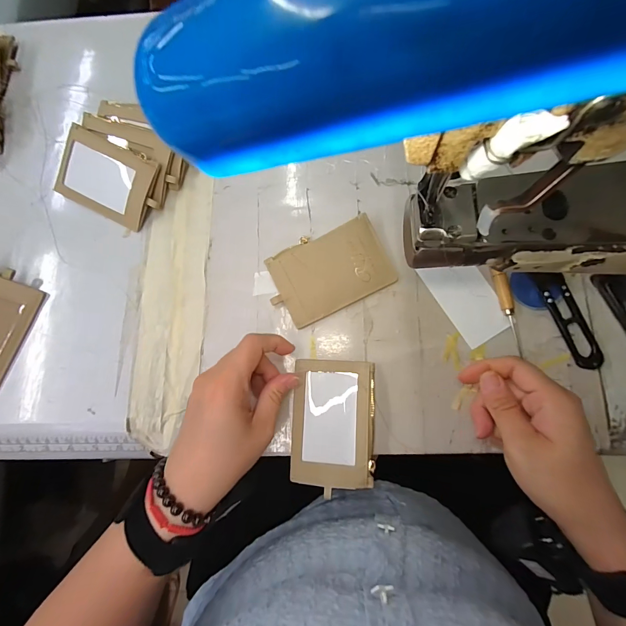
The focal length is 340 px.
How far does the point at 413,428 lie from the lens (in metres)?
0.32

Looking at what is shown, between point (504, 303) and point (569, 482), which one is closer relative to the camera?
point (569, 482)

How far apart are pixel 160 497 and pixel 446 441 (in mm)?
240

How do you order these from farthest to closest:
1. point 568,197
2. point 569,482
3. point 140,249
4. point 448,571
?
point 140,249 → point 448,571 → point 569,482 → point 568,197

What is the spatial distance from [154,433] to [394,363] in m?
0.24

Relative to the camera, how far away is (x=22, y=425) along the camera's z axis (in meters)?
0.34

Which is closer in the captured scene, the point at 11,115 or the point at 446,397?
the point at 446,397

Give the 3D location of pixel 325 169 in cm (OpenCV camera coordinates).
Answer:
(1.3, -14.9, 35.1)

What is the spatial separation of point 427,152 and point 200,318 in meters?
0.29

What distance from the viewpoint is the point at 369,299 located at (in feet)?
1.09

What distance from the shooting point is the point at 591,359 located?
0.991ft

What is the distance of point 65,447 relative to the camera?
33.3 cm

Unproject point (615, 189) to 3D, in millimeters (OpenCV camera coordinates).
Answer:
(162, -66, 181)

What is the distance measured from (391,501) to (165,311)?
12.48 inches

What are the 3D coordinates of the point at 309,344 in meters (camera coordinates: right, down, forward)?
(-0.003, 0.031, 0.329)

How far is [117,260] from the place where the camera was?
0.36m

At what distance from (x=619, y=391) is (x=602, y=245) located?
196 mm

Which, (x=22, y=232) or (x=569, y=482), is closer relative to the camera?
(x=569, y=482)

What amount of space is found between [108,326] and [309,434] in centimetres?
23.0

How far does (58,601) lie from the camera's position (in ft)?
0.81

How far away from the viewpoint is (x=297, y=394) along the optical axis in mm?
318

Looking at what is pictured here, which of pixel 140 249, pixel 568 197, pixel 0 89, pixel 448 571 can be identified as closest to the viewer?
pixel 568 197

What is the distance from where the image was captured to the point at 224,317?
0.34 metres
